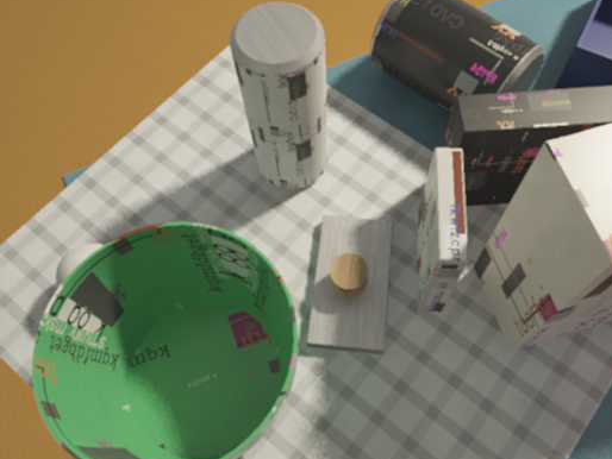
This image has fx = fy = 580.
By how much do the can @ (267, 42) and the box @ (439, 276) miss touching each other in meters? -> roughly 0.076 m
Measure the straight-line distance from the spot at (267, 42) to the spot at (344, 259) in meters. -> roughly 0.142 m
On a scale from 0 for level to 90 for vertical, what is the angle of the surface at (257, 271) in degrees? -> roughly 84°
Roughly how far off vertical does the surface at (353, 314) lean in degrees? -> roughly 90°
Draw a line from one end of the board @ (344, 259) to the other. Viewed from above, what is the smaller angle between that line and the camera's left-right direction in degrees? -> roughly 83°
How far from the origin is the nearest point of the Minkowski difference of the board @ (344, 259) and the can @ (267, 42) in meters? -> roughly 0.029 m
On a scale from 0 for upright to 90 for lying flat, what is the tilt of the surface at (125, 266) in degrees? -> roughly 6°
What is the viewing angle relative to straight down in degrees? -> roughly 25°
